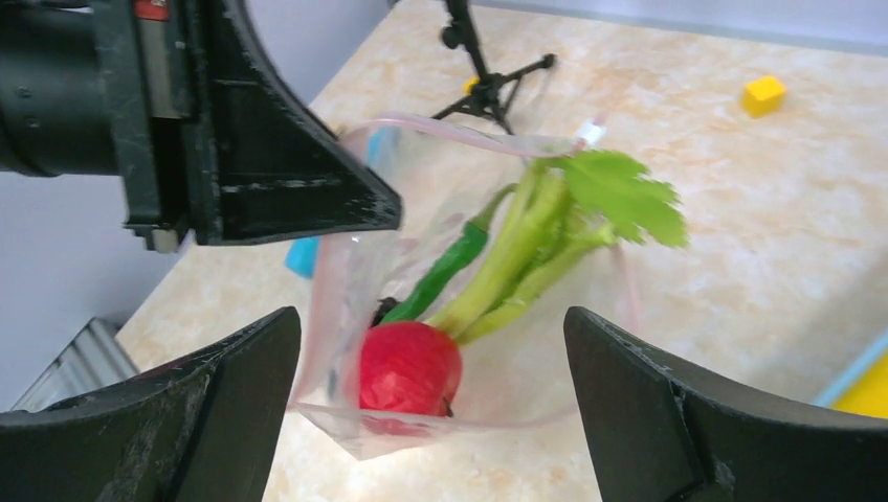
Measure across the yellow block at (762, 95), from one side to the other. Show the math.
True size ≈ 3.5 cm
Opposite edges: (755, 79), (770, 112)
Apparent size = sqrt((770 - 755)^2 + (112 - 79)^2) = 36 px
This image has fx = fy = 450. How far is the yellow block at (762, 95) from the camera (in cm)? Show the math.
Distance = focal length * true size / apparent size = 450 * 3.5 / 36 = 43.8 cm
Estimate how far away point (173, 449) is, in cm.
7.7
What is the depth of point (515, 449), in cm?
38.5
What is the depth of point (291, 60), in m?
0.73
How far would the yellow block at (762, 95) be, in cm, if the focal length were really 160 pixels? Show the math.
Distance = focal length * true size / apparent size = 160 * 3.5 / 36 = 15.6 cm
